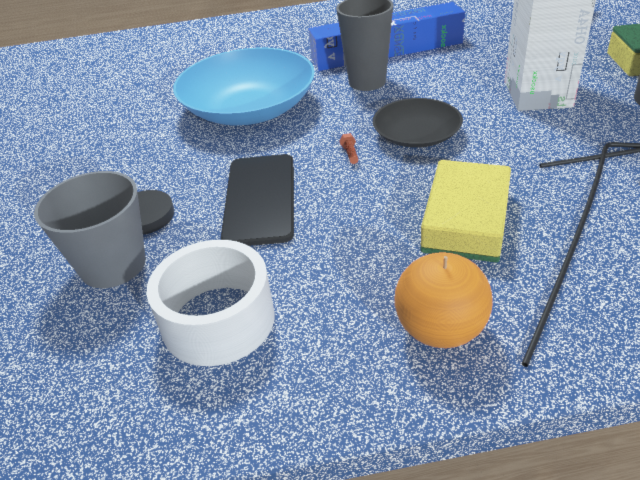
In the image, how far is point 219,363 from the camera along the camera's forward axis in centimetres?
47.3

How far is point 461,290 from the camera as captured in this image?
42.9cm

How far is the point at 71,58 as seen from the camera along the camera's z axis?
0.95 m

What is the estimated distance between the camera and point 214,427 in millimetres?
433

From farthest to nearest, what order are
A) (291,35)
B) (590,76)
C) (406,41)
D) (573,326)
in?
1. (291,35)
2. (406,41)
3. (590,76)
4. (573,326)

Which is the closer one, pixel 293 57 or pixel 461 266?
pixel 461 266

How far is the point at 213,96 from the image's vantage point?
79.6 cm

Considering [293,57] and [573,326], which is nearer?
[573,326]

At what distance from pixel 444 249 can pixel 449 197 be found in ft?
0.17

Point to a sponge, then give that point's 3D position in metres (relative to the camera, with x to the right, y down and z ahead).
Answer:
(466,210), at (0.129, -0.026, 0.541)

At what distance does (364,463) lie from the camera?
416mm

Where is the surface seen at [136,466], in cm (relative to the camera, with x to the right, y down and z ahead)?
(-12.4, 15.3, 41.5)

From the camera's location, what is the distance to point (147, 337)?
0.50 meters

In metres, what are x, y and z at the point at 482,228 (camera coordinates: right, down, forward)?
(0.138, -0.010, 0.521)

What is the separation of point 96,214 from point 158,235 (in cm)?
6.1

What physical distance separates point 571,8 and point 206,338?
50.3cm

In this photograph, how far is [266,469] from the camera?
0.41m

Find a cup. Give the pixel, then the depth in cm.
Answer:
(365, 41), 73.9 cm

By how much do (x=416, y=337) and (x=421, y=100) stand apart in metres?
0.36
